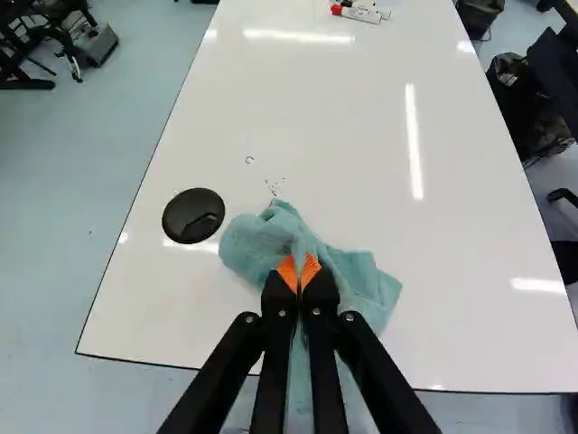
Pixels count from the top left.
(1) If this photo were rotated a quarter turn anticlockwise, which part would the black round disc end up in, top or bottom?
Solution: bottom
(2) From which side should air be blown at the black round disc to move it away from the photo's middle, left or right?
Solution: right
